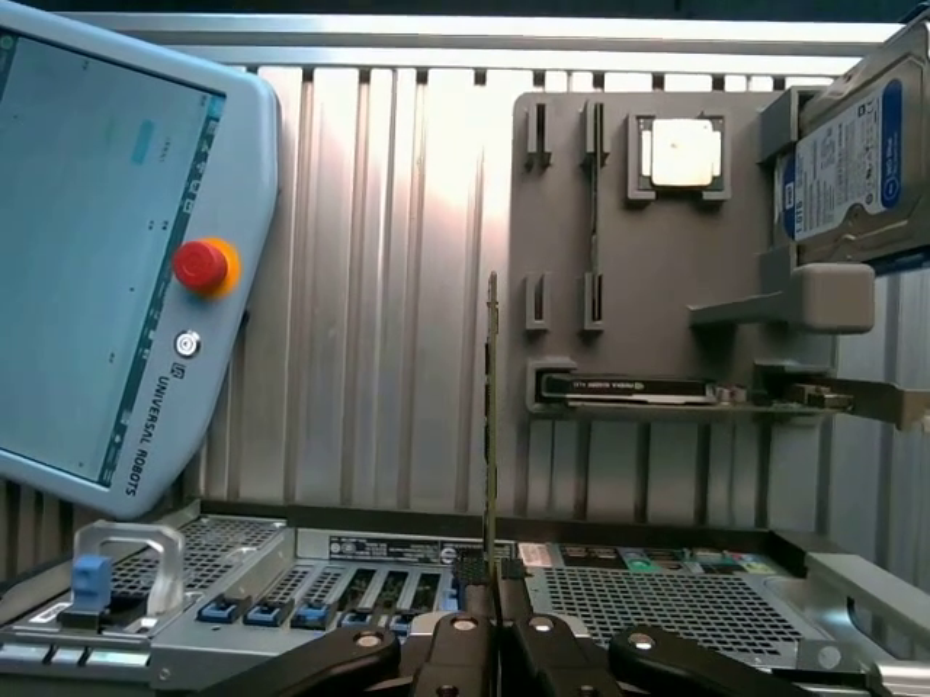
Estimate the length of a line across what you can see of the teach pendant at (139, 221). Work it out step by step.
Physical size: about 30.0 cm
Edges: (139, 41), (139, 514)
Size in pixels = 514 - 41 = 473 px
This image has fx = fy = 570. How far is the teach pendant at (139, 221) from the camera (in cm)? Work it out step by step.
Depth = focal length * physical size / size in pixels = 570 * 30.0 / 473 = 36.2 cm
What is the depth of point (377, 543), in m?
0.372
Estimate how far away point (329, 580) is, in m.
0.341
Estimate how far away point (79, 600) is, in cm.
23.2
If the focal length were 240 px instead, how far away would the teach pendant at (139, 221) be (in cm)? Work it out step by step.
Depth = focal length * physical size / size in pixels = 240 * 30.0 / 473 = 15.2 cm
